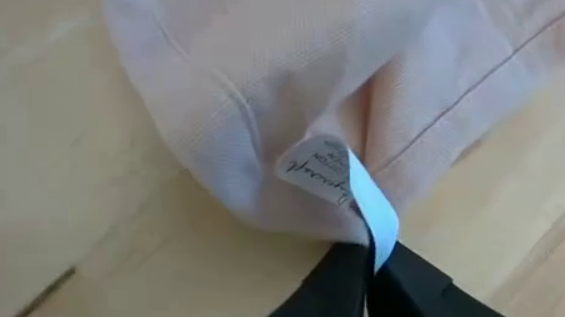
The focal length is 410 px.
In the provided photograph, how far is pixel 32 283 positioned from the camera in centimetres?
9.3

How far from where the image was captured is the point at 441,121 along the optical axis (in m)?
0.114

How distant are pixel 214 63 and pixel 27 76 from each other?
41 mm

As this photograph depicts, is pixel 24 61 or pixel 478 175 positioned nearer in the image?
pixel 24 61

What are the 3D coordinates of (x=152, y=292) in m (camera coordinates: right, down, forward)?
(-0.031, 0.032, 0.098)

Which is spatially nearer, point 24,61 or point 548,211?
point 24,61

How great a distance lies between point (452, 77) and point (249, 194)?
2.63 inches

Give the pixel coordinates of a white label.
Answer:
(335, 176)

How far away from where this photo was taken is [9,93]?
9.4 cm

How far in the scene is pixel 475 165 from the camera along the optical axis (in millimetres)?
118

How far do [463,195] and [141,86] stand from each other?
3.66 inches

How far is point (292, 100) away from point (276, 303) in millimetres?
53

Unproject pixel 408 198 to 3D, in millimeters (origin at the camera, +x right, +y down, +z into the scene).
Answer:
(36, 11, 113)

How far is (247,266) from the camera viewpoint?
103mm

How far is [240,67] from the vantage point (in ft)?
0.326

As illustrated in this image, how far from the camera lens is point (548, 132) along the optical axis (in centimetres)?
12.4

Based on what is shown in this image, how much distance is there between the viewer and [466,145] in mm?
116
